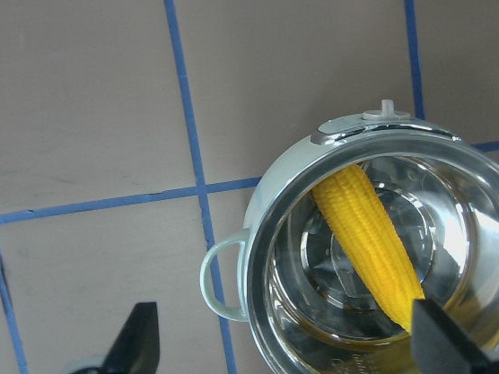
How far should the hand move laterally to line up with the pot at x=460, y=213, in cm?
Measured sideways from the fingers, the position of the pot at x=460, y=213 is 18.7 centimetres right.
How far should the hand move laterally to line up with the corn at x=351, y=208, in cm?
Measured sideways from the fingers, the position of the corn at x=351, y=208 is 7.4 centimetres right.
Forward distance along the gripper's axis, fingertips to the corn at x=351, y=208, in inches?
Only counting the approach direction, the corn at x=351, y=208 is forward of the fingertip plane by 7.6 inches.
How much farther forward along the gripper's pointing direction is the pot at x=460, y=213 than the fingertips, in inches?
The forward offset of the pot at x=460, y=213 from the gripper's fingertips along the gripper's axis is 9.1 inches.
